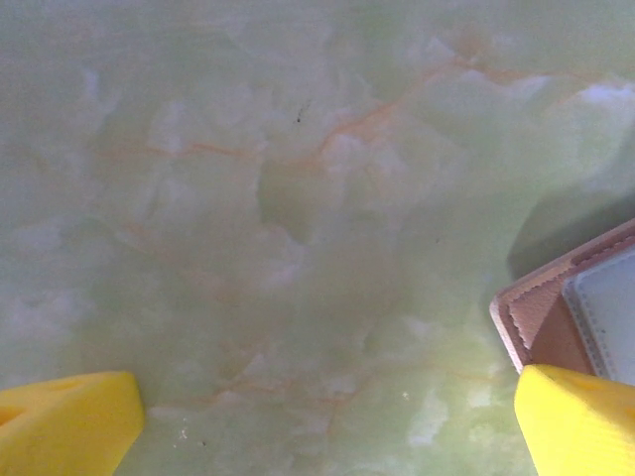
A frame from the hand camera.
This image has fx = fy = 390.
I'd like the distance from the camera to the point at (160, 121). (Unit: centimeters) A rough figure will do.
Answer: 9 cm.
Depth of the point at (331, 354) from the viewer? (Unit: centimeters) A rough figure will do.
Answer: 9 cm.
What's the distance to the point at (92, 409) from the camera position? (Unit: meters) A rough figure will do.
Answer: 0.08 m.
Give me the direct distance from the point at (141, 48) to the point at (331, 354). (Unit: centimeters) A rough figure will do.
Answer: 8 cm.
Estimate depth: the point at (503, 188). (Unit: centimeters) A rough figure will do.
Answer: 10 cm.
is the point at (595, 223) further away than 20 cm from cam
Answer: No.
